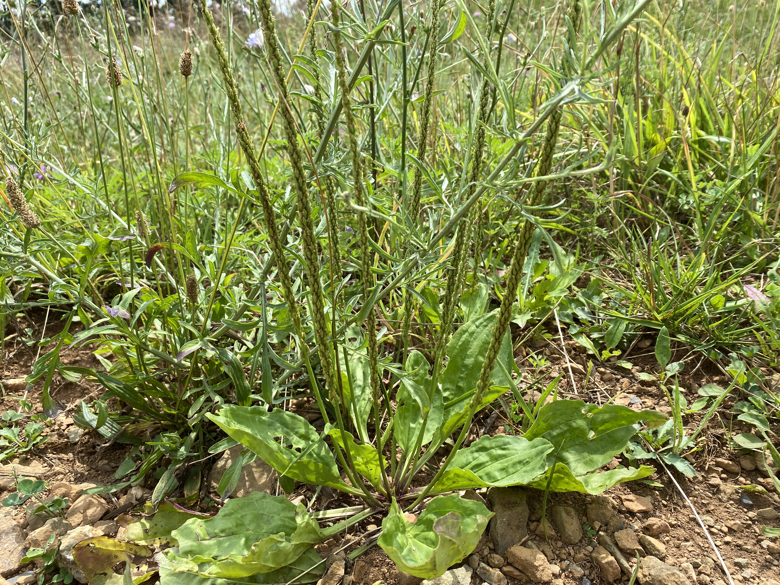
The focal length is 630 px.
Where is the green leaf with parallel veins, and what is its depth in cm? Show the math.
Location: (273, 452)
Opposite edges: (223, 409), (360, 491)
Size in the image = √((360 - 223)² + (491 - 409)²) = 160 px
Physical size ≈ 10.7 cm
Distance = focal length × physical size / size in the image = 630 × 10.7 / 160 = 42.1 cm
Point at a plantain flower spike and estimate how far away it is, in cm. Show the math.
Location: (21, 204)
Opposite edges: (7, 179), (34, 227)
Size in the image = √((34 - 7)² + (227 - 179)²) = 55 px
Physical size ≈ 3.7 cm
Distance = focal length × physical size / size in the image = 630 × 3.7 / 55 = 42.4 cm
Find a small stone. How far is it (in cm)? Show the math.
Location: (247, 476)
Opposite edges: (211, 467), (275, 482)
Size in the image = √((275 - 211)² + (482 - 467)²) = 66 px
Physical size ≈ 5.0 cm
Distance = focal length × physical size / size in the image = 630 × 5.0 / 66 = 47.7 cm
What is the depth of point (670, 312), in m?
0.519
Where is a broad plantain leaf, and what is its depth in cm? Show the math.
Location: (244, 538)
Opposite edges: (166, 555), (316, 522)
Size in the image = √((316 - 166)² + (555 - 522)²) = 154 px
Physical size ≈ 9.7 cm
Distance = focal length × physical size / size in the image = 630 × 9.7 / 154 = 39.7 cm
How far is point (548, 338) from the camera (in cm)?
54.9
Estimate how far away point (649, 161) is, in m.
0.658
